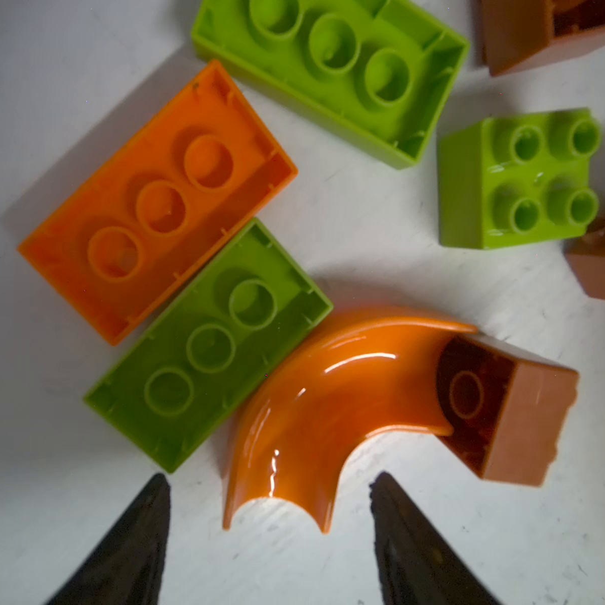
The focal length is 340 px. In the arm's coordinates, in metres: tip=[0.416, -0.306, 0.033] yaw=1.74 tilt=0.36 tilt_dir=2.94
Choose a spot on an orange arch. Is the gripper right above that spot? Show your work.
Orange arch: at (311, 409)
Spot straight below the gripper: (263, 471)
Offset right in the image ≈ 0.015 m
Offset up in the image ≈ 0.017 m
Image right, in the arm's axes = (cos(yaw), sin(yaw)) = (cos(1.74), sin(1.74)) = (-0.168, 0.986)
Image up, in the arm's axes = (-sin(yaw), cos(yaw)) = (-0.986, -0.168)
Move = offset right × image right + offset up × image up = 0.015 × (-0.168, 0.986) + 0.017 × (-0.986, -0.168) = (-0.019, 0.012) m
Goal = tip + move = (0.416, -0.306) + (-0.019, 0.012) = (0.397, -0.294) m
Length of the move = √((-0.019)² + 0.012²) = 0.022 m
Lined up (within 0.02 m)? 0.022 ≥ 0.02, so no
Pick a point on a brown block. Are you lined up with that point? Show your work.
Brown block: at (521, 420)
Spot straight below the gripper: (263, 471)
Offset right in the image ≈ 0.064 m
Offset up in the image ≈ 0.022 m
Image right, in the arm's axes = (cos(yaw), sin(yaw)) = (cos(1.74), sin(1.74)) = (-0.168, 0.986)
Image up, in the arm's axes = (-sin(yaw), cos(yaw)) = (-0.986, -0.168)
Move = offset right × image right + offset up × image up = 0.064 × (-0.168, 0.986) + 0.022 × (-0.986, -0.168) = (-0.032, 0.059) m
Goal = tip + move = (0.416, -0.306) + (-0.032, 0.059) = (0.384, -0.247) m
Length of the move = √((-0.032)² + 0.059²) = 0.067 m
Lined up (within 0.02 m)? 0.067 ≥ 0.02, so no
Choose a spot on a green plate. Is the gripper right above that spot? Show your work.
Green plate: at (207, 346)
Spot straight below the gripper: (263, 471)
Offset right in the image ≈ -0.015 m
Offset up in the image ≈ 0.037 m
Image right, in the arm's axes = (cos(yaw), sin(yaw)) = (cos(1.74), sin(1.74)) = (-0.168, 0.986)
Image up, in the arm's axes = (-sin(yaw), cos(yaw)) = (-0.986, -0.168)
Move = offset right × image right + offset up × image up = -0.015 × (-0.168, 0.986) + 0.037 × (-0.986, -0.168) = (-0.034, -0.021) m
Goal = tip + move = (0.416, -0.306) + (-0.034, -0.021) = (0.382, -0.327) m
Length of the move = √((-0.034)² + (-0.021)²) = 0.040 m
Lined up (within 0.02 m)? 0.040 ≥ 0.02, so no
